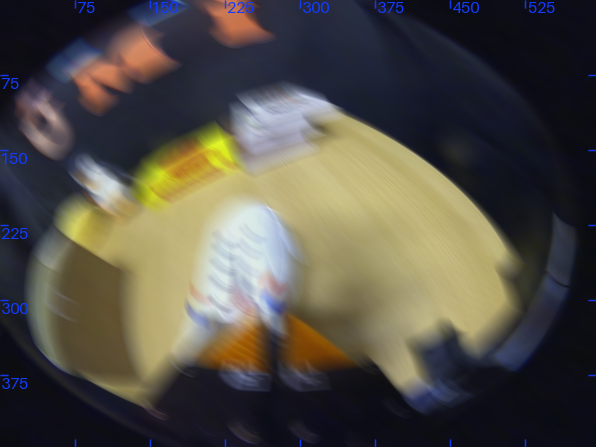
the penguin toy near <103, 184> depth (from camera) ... 358 millimetres
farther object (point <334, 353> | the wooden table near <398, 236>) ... the wooden table near <398, 236>
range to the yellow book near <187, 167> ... 396 millimetres
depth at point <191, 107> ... 496 millimetres
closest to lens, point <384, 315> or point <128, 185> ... point <384, 315>
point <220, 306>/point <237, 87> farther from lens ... point <237, 87>
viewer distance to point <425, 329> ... 157 millimetres
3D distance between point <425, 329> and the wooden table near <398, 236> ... 137 millimetres
